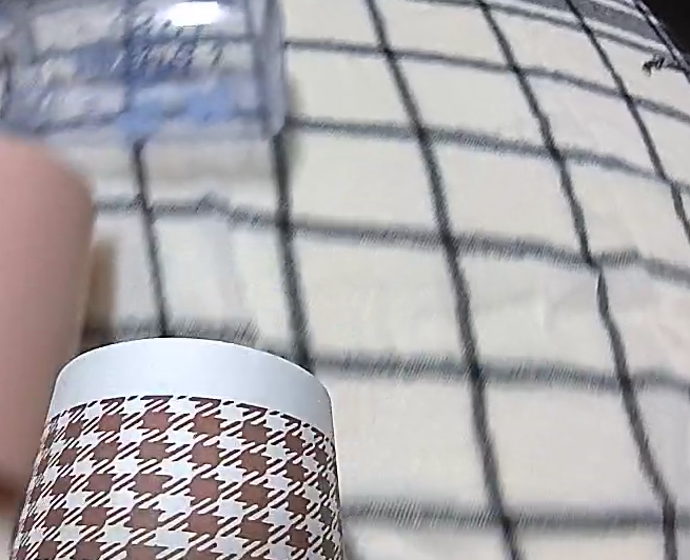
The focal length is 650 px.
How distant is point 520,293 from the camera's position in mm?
233

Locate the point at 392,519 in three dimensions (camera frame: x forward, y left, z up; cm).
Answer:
(18.5, -1.6, -7.0)

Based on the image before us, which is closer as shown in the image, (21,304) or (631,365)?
(21,304)

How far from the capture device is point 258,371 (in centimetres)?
9.7

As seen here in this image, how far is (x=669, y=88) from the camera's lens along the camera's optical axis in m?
0.314

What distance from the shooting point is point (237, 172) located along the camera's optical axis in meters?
0.249

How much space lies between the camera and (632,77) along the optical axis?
312 mm

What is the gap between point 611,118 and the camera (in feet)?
0.954

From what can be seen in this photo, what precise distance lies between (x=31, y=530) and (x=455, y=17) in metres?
0.312

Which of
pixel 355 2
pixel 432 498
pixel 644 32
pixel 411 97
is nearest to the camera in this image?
pixel 432 498

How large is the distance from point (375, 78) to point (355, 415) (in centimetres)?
15.7

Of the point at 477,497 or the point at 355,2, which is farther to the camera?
the point at 355,2

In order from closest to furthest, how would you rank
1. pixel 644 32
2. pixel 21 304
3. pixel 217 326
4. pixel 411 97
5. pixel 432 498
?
pixel 21 304 < pixel 432 498 < pixel 217 326 < pixel 411 97 < pixel 644 32

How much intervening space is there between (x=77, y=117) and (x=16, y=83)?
0.034m

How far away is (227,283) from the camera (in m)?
0.222

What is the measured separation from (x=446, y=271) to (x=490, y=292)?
1.7 cm

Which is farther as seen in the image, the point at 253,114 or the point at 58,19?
the point at 253,114

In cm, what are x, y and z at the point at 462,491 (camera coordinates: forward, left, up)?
(19.2, -3.9, -6.2)

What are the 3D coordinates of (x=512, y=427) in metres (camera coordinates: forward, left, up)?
(0.205, -0.056, -0.045)

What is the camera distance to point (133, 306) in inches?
8.38

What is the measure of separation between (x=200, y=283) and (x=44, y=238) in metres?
0.063

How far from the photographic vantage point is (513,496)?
193mm

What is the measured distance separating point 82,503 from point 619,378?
0.195m
